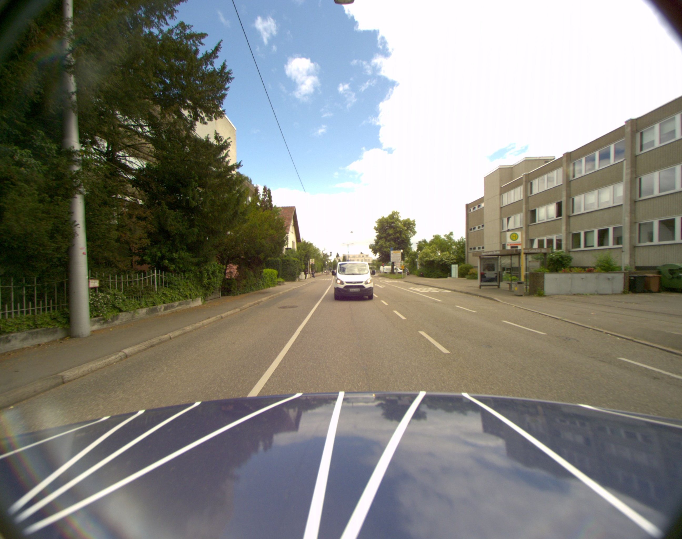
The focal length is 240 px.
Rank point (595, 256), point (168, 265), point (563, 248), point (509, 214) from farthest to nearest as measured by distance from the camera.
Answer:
point (509, 214) → point (563, 248) → point (595, 256) → point (168, 265)

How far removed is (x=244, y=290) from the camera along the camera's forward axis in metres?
14.8

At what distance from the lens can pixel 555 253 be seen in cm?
2117

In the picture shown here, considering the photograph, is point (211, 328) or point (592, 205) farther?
point (592, 205)

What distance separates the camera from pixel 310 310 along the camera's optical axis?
985cm

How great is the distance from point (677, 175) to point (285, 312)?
25.2 meters

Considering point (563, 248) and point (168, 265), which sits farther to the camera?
point (563, 248)

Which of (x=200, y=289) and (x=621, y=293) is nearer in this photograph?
(x=200, y=289)

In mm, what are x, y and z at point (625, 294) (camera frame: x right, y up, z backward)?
(12900, -1018, -10916)

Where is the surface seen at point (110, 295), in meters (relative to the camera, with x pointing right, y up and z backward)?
(-6.27, -0.62, -6.48)

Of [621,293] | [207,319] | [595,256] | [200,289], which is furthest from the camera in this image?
[595,256]

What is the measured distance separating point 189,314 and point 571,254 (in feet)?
93.8

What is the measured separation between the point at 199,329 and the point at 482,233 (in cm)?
3947

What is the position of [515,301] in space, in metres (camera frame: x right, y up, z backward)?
(7.79, -1.33, -10.78)

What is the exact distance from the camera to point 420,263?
139ft

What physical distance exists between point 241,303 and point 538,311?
39.9ft

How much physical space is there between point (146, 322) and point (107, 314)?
1183 millimetres

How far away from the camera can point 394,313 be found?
8.24 meters

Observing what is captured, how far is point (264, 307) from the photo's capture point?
11.4 m

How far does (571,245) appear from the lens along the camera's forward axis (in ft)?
72.6

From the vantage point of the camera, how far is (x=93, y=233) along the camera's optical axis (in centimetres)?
549

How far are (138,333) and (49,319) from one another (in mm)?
1575

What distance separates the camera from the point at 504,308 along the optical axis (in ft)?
31.4
